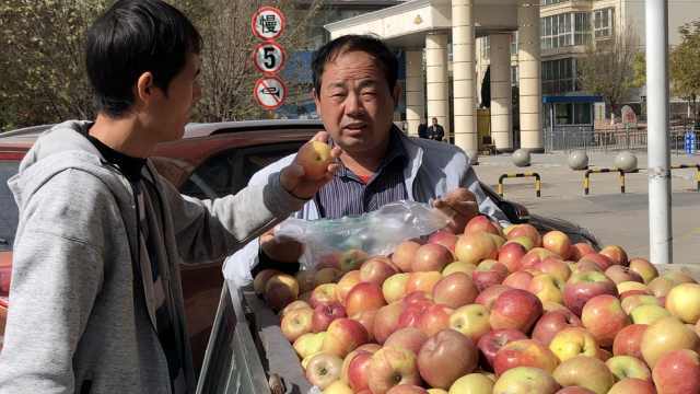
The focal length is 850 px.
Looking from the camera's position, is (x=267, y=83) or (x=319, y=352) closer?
(x=319, y=352)

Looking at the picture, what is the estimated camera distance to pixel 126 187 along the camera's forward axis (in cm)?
214

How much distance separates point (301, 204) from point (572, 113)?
2448 inches

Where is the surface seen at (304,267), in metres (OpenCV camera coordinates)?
(-0.17, 0.27, 3.23)

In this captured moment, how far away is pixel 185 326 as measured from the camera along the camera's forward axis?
2.51 m

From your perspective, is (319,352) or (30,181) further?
(319,352)

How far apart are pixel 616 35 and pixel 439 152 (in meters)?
61.8

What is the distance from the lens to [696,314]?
2408 millimetres

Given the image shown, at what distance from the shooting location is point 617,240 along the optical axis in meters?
11.7

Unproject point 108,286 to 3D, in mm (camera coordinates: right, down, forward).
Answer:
(-586, 217, 2062)

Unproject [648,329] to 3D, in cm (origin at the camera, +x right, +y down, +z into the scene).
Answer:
(78, 35, 222)

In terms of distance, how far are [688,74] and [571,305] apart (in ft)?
127

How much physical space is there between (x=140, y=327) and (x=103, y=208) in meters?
0.35

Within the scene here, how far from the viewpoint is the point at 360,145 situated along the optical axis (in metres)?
3.39

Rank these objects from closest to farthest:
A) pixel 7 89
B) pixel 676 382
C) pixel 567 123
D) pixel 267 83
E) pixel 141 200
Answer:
pixel 676 382 < pixel 141 200 < pixel 267 83 < pixel 7 89 < pixel 567 123

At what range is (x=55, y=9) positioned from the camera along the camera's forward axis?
740 inches

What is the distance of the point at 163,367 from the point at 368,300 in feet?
2.69

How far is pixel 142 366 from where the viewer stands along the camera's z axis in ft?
7.09

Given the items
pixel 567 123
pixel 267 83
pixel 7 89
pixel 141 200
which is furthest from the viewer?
pixel 567 123

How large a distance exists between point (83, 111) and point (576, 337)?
18.8 m

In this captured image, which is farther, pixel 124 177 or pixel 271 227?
pixel 271 227

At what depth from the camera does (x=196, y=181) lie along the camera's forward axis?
4746mm

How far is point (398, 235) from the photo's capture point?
3.23m
